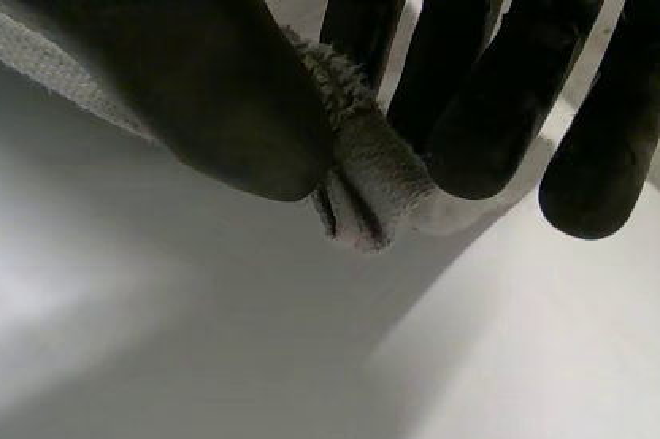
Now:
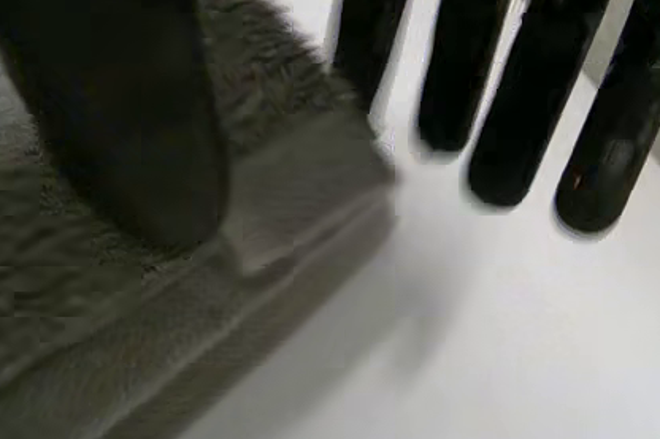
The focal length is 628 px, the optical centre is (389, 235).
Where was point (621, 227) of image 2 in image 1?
out of view
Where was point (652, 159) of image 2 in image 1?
out of view
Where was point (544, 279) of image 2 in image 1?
out of view
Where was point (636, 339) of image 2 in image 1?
out of view
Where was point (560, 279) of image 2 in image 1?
out of view
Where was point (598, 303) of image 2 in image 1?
out of view
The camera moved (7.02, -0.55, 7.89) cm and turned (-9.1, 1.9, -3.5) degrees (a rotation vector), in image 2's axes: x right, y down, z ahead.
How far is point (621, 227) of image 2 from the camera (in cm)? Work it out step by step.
Match in image 1: out of view, so can't triangulate
Estimated depth ≈ 38.0 cm
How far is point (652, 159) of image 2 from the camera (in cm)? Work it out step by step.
Match in image 1: out of view, so can't triangulate
Estimated depth ≈ 50.0 cm
